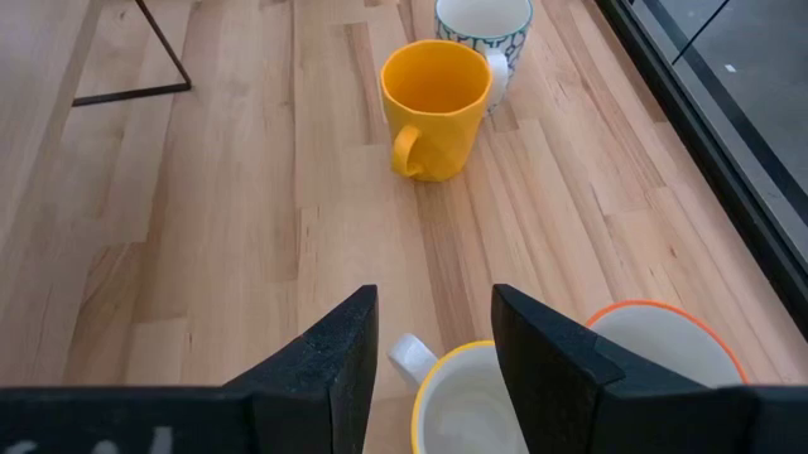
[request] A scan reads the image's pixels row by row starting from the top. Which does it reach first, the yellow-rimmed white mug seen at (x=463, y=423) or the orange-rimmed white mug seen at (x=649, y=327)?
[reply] the orange-rimmed white mug
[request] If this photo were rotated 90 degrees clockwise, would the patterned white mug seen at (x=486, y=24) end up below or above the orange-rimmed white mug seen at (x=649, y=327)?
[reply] above
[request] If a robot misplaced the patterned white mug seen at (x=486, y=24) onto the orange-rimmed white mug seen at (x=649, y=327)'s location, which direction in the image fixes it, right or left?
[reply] left
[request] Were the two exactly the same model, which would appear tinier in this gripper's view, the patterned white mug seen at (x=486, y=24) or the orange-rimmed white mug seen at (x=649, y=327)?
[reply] the patterned white mug
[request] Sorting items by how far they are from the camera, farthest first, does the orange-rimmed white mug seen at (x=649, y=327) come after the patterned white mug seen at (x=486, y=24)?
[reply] yes
